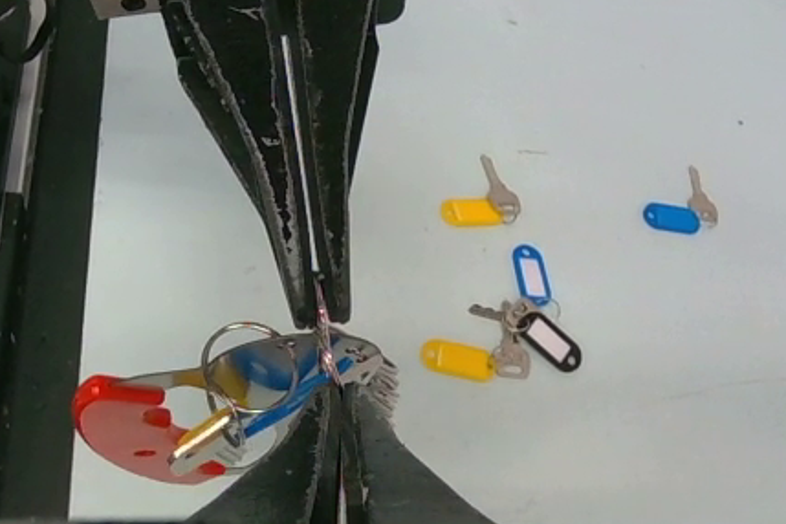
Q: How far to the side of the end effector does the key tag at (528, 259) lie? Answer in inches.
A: 5.0 inches right
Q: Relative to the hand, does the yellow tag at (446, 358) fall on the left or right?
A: right
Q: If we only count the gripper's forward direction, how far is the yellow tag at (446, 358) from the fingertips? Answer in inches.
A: 7.0 inches
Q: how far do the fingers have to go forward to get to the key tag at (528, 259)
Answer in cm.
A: 26.2 centimetres
